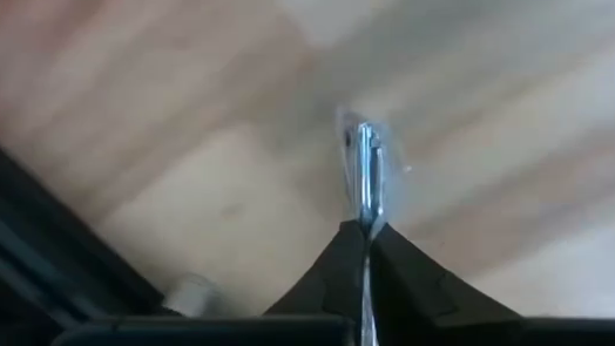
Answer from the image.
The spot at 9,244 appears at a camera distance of 5.1 inches.
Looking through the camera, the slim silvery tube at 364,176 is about 4.3 inches away.
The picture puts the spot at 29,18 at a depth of 4.4 inches.
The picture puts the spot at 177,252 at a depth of 5.5 inches.
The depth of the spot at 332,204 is 4.7 inches.
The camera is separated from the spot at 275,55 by 4.1 inches.
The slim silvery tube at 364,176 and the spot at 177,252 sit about 2.9 inches from each other.
